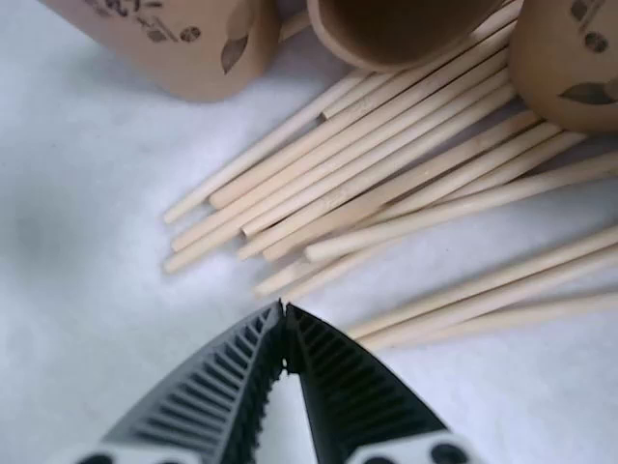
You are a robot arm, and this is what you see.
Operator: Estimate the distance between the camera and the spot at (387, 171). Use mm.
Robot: 141
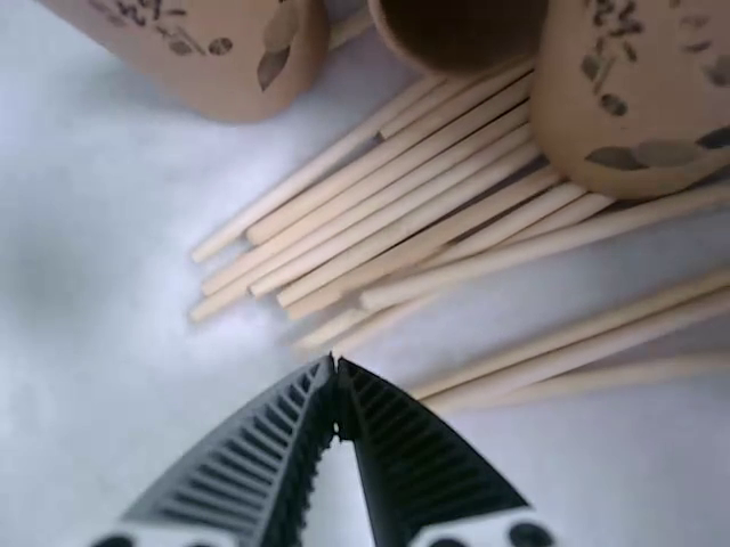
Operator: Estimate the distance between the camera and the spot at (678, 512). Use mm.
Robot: 127
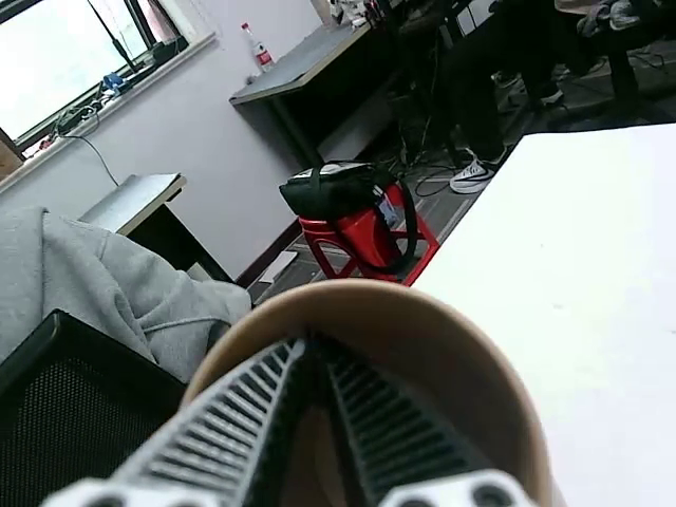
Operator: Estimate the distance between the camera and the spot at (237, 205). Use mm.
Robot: 2273
